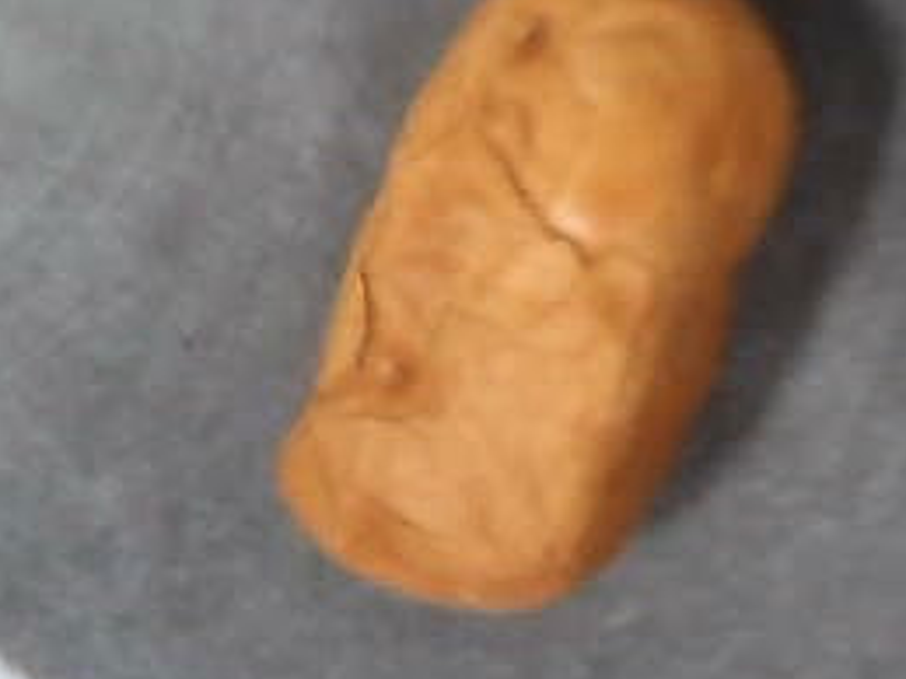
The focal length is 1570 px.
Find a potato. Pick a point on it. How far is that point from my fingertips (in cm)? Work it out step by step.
Where the fingertips would meet: pixel (527, 534), depth ≈ 12.3 cm
Potato: pixel (547, 278), depth ≈ 19.5 cm
Forward = object depth - fingertip depth = 19.5 - 12.3 = 7.2 cm
Right of the fingertips ≈ 0.3 cm
Down from the fingertips ≈ -1.4 cm
Distance = √(forward² + right² + down²) = √(7.2² + 0.3² + (-1.4)²) = 7.3 cm
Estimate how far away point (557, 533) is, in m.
0.197
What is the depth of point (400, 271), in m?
0.203
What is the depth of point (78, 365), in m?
0.275
